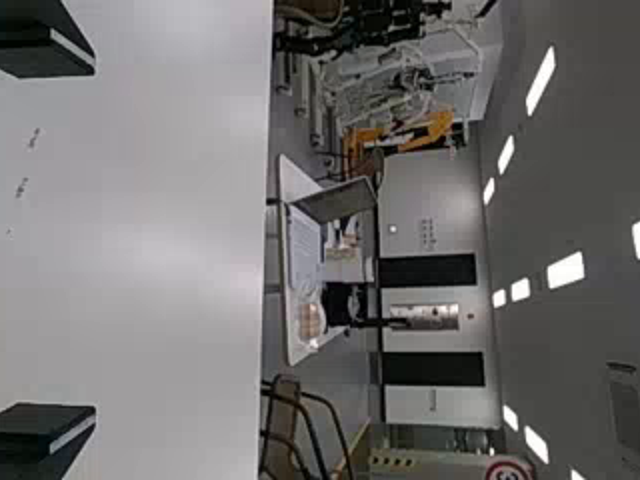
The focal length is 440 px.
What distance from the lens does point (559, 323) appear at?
5.354m

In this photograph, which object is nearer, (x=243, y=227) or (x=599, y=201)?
(x=243, y=227)

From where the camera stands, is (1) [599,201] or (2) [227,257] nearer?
(2) [227,257]

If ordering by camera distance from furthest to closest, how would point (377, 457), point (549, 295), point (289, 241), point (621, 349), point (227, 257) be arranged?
1. point (377, 457)
2. point (549, 295)
3. point (621, 349)
4. point (289, 241)
5. point (227, 257)

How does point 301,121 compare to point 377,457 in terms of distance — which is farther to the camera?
point 377,457

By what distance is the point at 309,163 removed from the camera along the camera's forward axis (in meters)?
4.542

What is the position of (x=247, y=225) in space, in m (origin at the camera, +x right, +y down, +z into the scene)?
(-0.112, -0.023, 0.659)

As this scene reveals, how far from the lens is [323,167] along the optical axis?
5109 millimetres

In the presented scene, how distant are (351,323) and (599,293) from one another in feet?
11.718

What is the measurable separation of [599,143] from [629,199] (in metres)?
0.758

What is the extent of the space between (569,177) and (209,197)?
5188mm

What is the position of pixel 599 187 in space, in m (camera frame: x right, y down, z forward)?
(2.591, -0.494, 4.081)

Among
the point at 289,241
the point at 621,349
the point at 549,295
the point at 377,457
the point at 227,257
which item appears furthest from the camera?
the point at 377,457

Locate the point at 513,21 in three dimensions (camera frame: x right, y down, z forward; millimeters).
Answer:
(2851, -3248, 6448)

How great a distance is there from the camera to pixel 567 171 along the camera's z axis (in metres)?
4.852

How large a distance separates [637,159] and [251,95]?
147.03 inches

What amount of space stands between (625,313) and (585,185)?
4.464 ft

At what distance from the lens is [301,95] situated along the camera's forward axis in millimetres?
4103

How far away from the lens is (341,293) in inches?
64.00

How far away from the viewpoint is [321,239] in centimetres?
169.8

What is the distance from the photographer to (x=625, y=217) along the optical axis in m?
3.625

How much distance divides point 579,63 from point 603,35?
0.557m

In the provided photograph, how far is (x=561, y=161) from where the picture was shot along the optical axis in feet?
16.470
